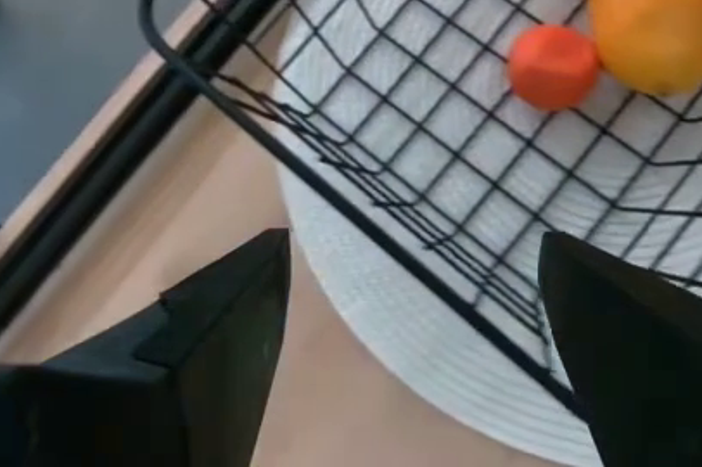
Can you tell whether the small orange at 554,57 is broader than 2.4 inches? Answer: nope
